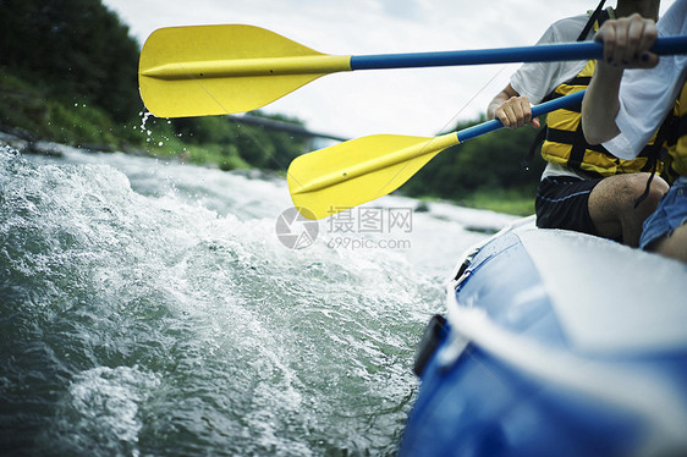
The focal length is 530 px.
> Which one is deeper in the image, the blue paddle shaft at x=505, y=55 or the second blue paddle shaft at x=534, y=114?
the second blue paddle shaft
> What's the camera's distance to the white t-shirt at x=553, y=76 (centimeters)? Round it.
151 centimeters
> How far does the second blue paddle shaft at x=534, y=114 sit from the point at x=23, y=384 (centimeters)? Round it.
136 centimeters
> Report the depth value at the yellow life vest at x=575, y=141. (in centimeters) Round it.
139 centimeters
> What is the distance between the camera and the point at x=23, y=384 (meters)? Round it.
1.05 meters
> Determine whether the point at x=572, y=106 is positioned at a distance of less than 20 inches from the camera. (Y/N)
N
